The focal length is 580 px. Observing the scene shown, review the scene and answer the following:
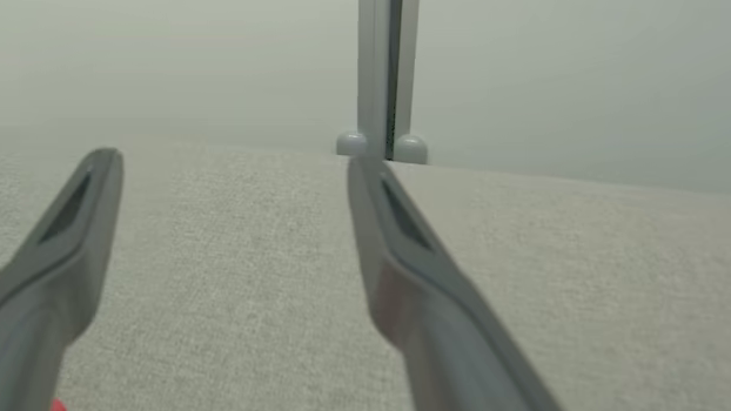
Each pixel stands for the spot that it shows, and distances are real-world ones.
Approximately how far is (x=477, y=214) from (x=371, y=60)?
1.168 ft

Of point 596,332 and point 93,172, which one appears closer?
point 93,172

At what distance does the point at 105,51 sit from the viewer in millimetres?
711

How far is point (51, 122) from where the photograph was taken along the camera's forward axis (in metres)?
0.786

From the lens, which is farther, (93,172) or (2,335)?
(93,172)

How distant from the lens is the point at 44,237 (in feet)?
0.260

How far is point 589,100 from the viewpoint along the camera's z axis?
658 millimetres

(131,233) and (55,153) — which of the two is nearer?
(131,233)

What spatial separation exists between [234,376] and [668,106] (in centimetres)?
56.9

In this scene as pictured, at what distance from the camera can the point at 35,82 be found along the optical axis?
75.7 centimetres

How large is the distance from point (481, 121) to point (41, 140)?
0.475 m

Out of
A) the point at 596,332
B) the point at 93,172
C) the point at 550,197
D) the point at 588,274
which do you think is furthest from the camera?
the point at 550,197

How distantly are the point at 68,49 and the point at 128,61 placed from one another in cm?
9.5

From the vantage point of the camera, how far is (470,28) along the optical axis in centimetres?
63.4

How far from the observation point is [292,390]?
0.242m

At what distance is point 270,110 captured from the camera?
720 mm

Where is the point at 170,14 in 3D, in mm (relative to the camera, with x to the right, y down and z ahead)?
(-239, -238, 669)

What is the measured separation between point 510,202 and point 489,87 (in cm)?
31.8

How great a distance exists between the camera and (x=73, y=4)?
2.226ft

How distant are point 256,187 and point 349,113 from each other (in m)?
0.348

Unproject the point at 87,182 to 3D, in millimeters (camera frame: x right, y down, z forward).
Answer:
(-46, -3, 89)

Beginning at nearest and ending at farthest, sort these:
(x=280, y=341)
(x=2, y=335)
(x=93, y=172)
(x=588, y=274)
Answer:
1. (x=2, y=335)
2. (x=93, y=172)
3. (x=280, y=341)
4. (x=588, y=274)

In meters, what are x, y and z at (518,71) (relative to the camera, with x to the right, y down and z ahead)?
(0.163, -0.147, 0.652)
